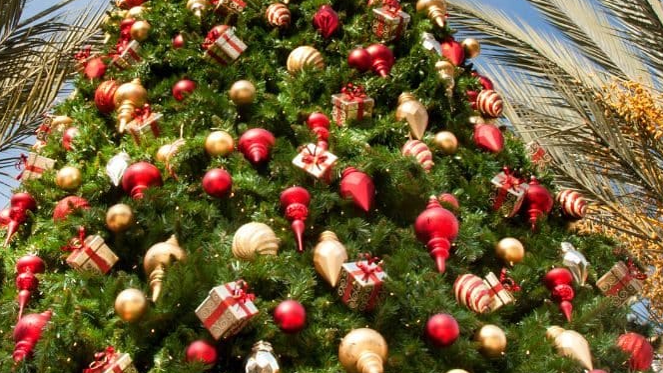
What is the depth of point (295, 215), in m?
4.54
